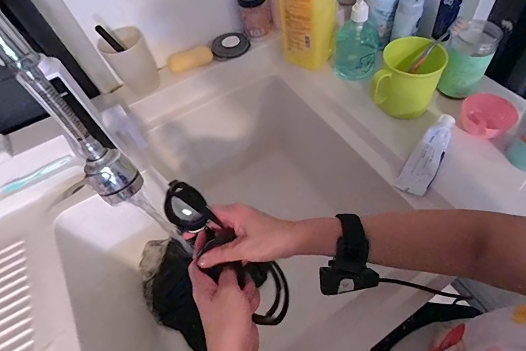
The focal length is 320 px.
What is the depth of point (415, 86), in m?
0.522
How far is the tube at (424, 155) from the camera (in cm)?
53.5
